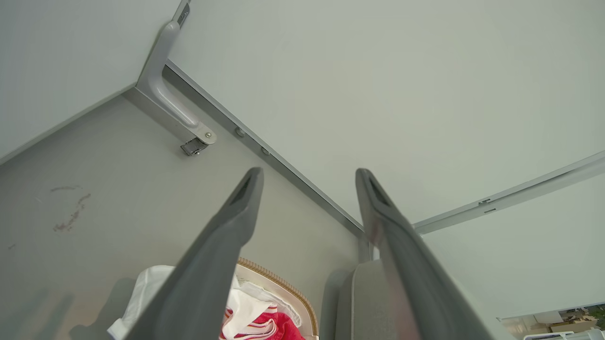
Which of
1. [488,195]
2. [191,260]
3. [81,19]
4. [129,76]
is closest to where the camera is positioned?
[191,260]

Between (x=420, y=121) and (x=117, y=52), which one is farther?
(x=420, y=121)

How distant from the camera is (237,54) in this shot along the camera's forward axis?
0.555 metres

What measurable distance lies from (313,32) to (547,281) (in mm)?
1382

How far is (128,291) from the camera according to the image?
0.386m

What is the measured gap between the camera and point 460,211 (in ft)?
2.543

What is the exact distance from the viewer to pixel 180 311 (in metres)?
0.054

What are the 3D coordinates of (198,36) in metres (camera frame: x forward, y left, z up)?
(0.540, 0.247, 0.302)

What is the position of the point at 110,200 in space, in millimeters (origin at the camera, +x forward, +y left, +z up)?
(431, 369, -73)

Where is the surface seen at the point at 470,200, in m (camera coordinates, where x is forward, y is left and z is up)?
(0.733, -0.541, -0.122)

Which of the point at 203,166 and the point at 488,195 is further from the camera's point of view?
the point at 488,195

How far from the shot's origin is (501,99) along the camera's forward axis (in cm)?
52.4

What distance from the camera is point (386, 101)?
0.573 m

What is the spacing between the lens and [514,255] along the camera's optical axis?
863 mm

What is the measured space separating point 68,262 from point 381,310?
2.014ft

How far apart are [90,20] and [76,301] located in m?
0.404

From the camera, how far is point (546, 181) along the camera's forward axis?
65.3cm

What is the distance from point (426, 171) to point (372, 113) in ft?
0.850

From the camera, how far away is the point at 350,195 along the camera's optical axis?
79.8 cm

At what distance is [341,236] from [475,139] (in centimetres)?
55.7

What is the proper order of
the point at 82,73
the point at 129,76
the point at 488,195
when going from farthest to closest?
the point at 488,195 → the point at 129,76 → the point at 82,73

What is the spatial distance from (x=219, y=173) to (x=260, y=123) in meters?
0.185
